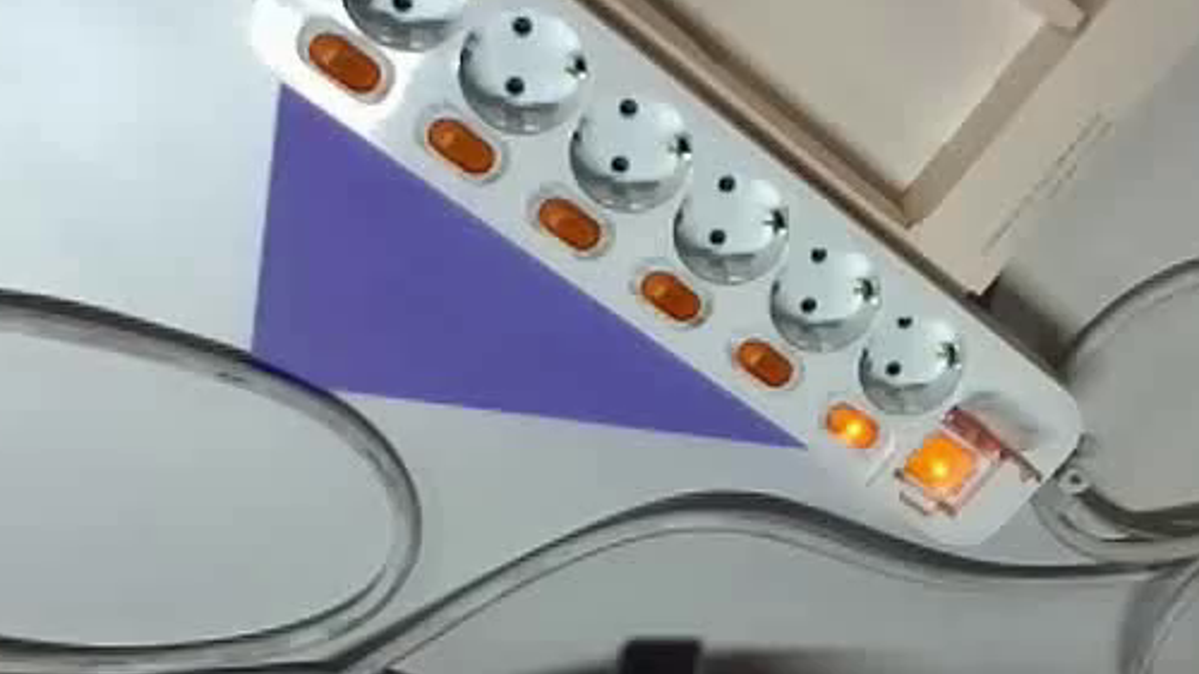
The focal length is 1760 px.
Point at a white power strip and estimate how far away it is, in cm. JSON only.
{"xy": [416, 29], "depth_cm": 53.4}
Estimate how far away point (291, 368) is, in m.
0.607
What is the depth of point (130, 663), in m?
0.644
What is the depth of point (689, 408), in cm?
65.1
